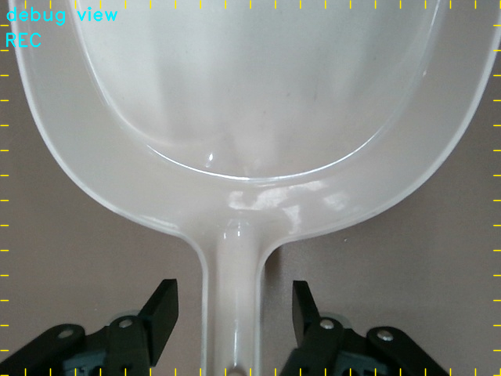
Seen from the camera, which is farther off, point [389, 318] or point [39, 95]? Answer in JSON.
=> {"result": "point [389, 318]"}
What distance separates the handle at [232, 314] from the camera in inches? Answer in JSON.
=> {"result_in": 5.6}
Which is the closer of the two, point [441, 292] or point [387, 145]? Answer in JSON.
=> {"result": "point [387, 145]"}
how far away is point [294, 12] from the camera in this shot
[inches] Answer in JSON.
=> {"result_in": 6.1}
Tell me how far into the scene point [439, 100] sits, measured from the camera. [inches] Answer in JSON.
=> {"result_in": 5.7}
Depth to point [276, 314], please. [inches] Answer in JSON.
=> {"result_in": 9.0}
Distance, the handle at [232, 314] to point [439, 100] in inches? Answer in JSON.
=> {"result_in": 5.6}
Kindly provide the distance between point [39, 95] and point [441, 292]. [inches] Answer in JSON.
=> {"result_in": 10.5}
